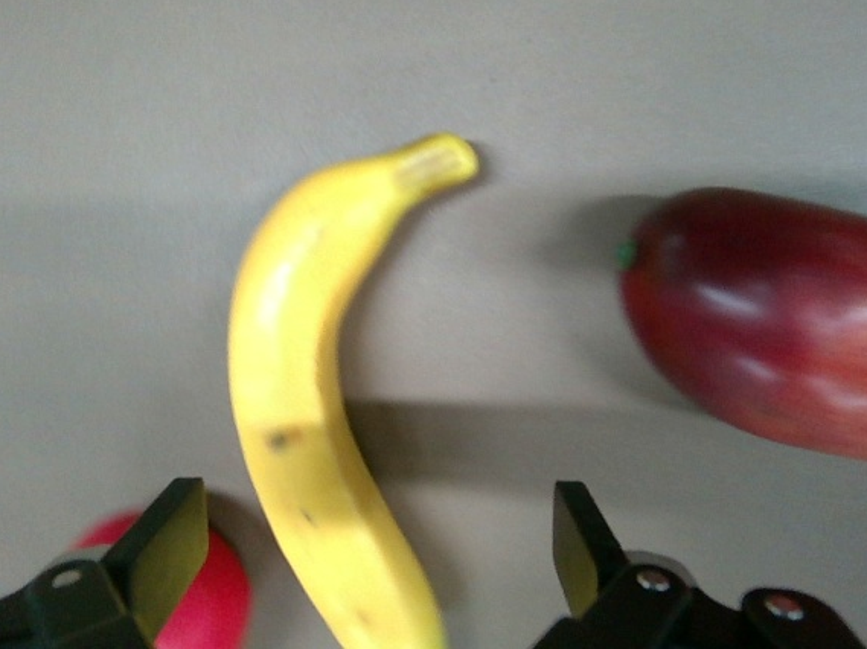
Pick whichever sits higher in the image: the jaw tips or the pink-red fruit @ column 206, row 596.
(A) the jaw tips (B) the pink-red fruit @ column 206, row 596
A
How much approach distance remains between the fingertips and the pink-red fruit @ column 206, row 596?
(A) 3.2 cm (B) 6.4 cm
A
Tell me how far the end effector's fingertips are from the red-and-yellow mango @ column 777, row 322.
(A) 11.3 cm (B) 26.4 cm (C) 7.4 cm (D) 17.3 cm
A
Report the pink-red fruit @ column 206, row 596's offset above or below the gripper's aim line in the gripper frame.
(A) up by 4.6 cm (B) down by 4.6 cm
B
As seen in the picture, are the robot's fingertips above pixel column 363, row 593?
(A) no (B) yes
B
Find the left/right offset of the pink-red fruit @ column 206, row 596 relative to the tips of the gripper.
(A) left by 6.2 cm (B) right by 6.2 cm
A
